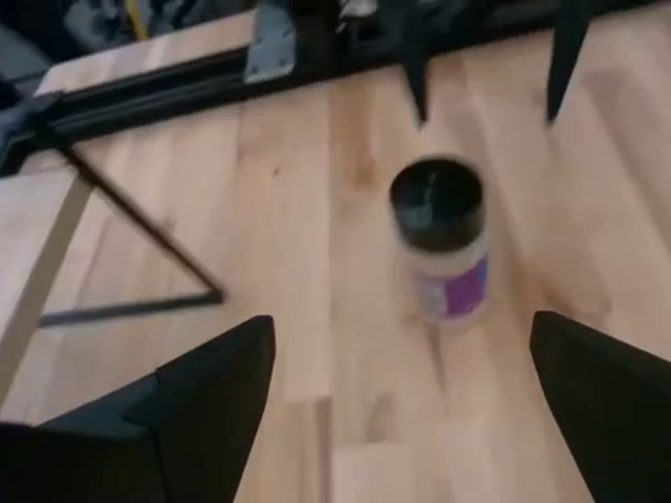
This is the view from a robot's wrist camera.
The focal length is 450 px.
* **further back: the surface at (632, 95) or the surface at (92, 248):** surface at (92, 248)
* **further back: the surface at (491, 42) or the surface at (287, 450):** surface at (491, 42)
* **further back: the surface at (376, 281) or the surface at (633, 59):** surface at (633, 59)
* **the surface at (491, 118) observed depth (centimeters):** 37.6
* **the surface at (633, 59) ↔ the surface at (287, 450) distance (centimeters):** 41.3
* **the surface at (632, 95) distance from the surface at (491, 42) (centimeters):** 14.5
